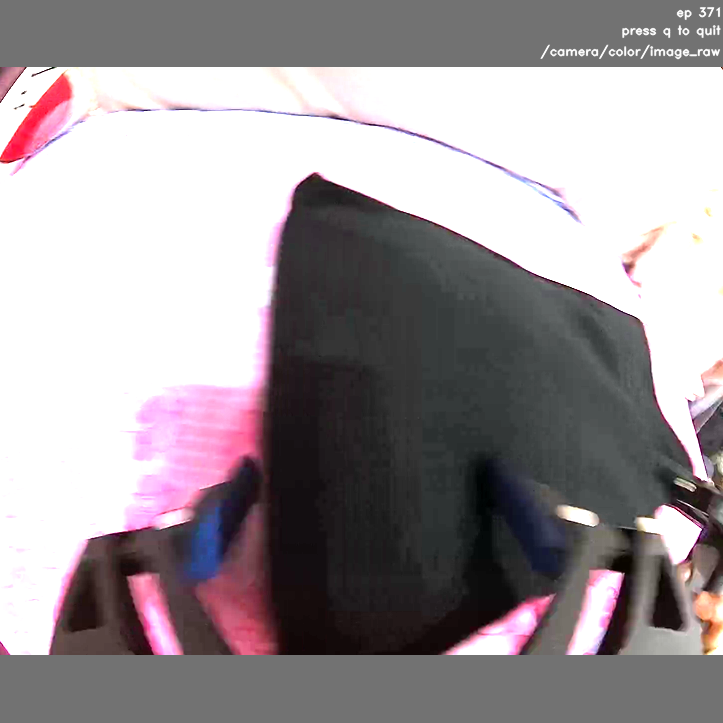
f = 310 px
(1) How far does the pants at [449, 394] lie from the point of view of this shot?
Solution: Around 12.3 cm.
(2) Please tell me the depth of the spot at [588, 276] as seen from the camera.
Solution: 37.3 cm or so.
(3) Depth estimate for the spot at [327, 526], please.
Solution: Its depth is about 9.0 cm.
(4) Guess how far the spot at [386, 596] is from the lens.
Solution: About 7.9 cm from the camera.
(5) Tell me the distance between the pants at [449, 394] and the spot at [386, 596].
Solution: That's roughly 8.2 cm.
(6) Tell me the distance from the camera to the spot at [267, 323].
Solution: Close to 15.5 cm.
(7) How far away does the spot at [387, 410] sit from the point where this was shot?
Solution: 11.4 cm from the camera.
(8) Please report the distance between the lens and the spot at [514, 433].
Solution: Its depth is about 12.0 cm.
